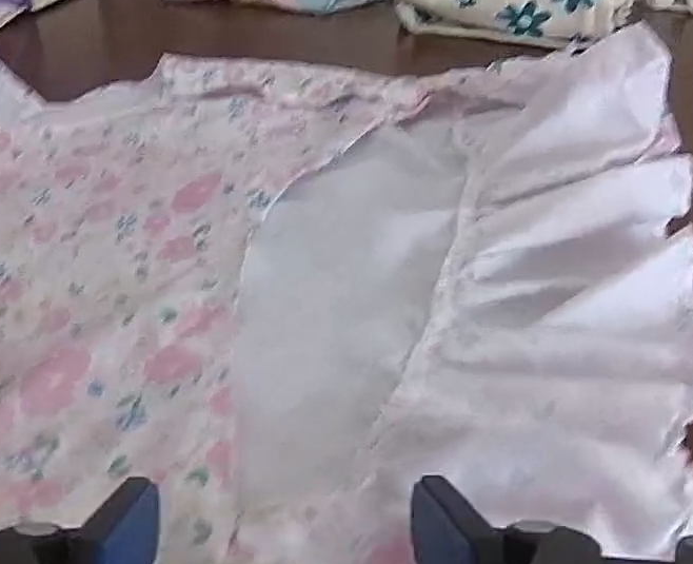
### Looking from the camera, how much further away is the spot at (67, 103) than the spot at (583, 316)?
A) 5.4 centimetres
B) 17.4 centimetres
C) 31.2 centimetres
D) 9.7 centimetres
B

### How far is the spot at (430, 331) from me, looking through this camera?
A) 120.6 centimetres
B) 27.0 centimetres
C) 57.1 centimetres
B

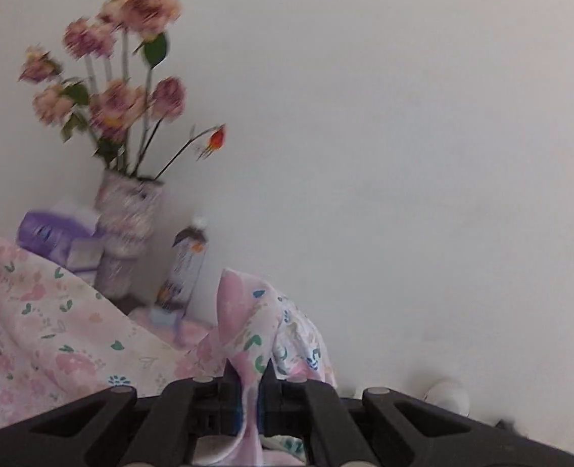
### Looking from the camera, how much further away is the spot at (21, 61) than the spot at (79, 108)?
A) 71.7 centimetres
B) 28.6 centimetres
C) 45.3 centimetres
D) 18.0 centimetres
B

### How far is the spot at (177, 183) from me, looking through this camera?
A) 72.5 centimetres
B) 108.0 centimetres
A

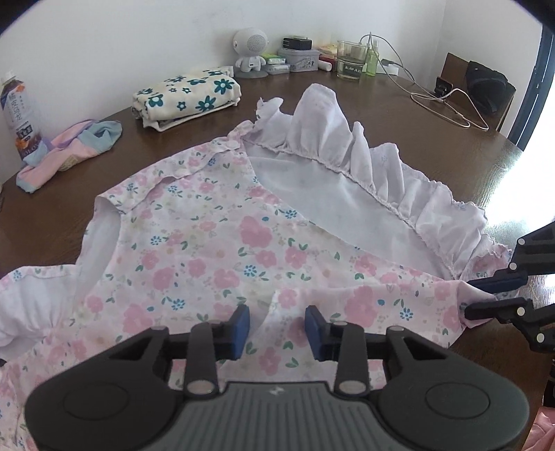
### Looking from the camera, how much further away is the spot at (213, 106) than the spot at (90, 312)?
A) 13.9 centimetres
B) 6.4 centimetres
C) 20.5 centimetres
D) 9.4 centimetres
C

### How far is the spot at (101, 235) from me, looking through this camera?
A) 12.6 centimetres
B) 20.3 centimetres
B

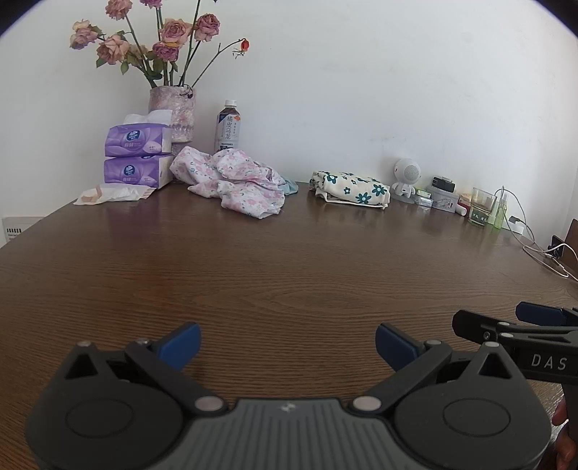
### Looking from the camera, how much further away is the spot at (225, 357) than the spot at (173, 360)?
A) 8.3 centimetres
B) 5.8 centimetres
B

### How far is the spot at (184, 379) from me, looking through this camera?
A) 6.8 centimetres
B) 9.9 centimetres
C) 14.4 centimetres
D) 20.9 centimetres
A

